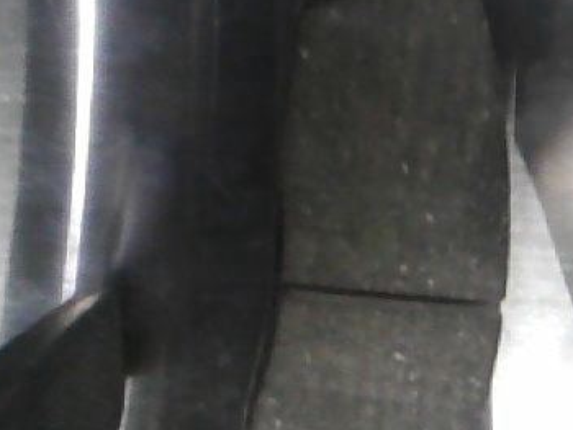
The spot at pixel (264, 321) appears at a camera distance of 132 millimeters.
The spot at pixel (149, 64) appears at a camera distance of 129 millimeters.
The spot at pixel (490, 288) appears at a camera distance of 112 millimeters.
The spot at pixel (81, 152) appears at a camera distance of 134 millimeters.
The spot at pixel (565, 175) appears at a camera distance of 130 millimeters.
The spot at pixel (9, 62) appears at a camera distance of 132 millimeters.
